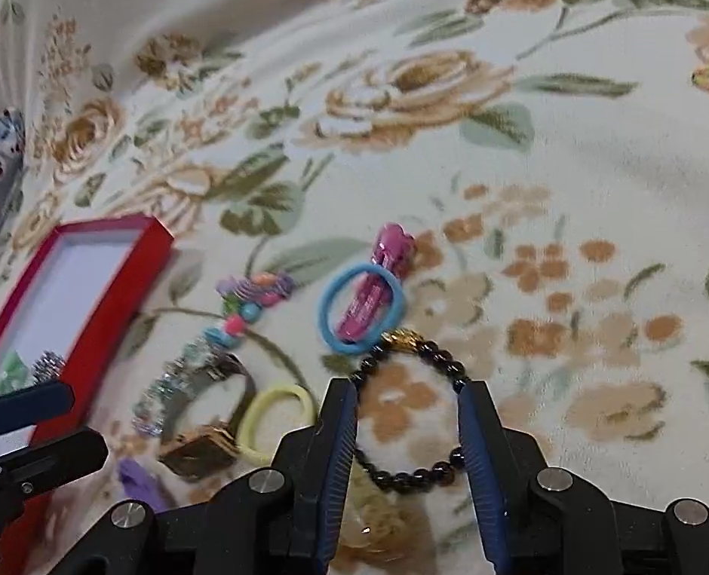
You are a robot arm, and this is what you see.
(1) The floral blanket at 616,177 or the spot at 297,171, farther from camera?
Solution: the spot at 297,171
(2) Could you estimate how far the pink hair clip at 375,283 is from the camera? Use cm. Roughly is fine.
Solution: 21 centimeters
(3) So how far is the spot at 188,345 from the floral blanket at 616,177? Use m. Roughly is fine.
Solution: 0.25 meters
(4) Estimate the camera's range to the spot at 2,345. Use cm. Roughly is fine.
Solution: 37 centimeters
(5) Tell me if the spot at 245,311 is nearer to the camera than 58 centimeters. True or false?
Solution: true
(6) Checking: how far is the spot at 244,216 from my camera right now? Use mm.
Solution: 316 millimeters
